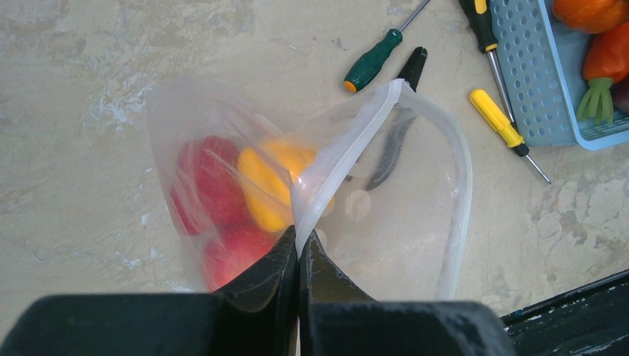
1. Can you measure the surface at <156, 215> to the zip-top bag at <400, 215>? No need to be exact.
~27 cm.
2. For this image, determine the depth of the surface at <437, 214>. No need to be exact.
~38 cm.
3. please estimate depth for the zip-top bag at <400, 215>
No need to be exact.
~37 cm.
4. Find which of the surface at <510, 181> and the surface at <28, 302> lies farther from the camera.
The surface at <510, 181>.
5. between the surface at <30, 210> and the surface at <285, 240> which is further from camera
The surface at <30, 210>.
